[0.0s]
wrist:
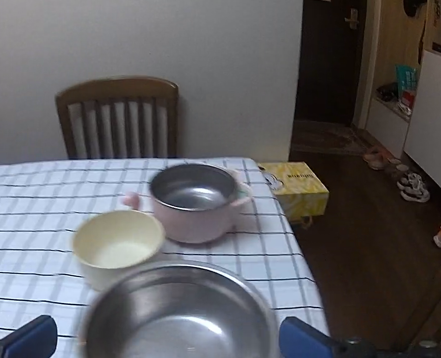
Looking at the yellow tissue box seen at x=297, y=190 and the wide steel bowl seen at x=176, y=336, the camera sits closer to the wide steel bowl.
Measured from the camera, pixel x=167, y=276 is 354mm away.
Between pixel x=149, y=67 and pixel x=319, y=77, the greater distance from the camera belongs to pixel x=319, y=77.
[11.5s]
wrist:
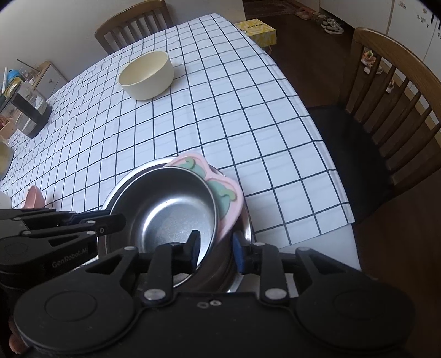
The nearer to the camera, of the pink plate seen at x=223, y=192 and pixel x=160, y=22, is the pink plate seen at x=223, y=192.
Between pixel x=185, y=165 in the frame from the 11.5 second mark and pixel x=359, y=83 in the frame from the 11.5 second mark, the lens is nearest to pixel x=185, y=165 in the frame from the 11.5 second mark.
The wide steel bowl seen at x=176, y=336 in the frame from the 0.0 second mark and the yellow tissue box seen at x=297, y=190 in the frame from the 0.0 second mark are 984mm apart.
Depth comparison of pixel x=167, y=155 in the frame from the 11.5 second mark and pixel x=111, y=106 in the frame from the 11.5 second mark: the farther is pixel x=111, y=106 in the frame from the 11.5 second mark.
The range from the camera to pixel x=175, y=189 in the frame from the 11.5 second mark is 196mm.
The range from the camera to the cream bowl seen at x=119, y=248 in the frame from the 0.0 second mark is 441mm.
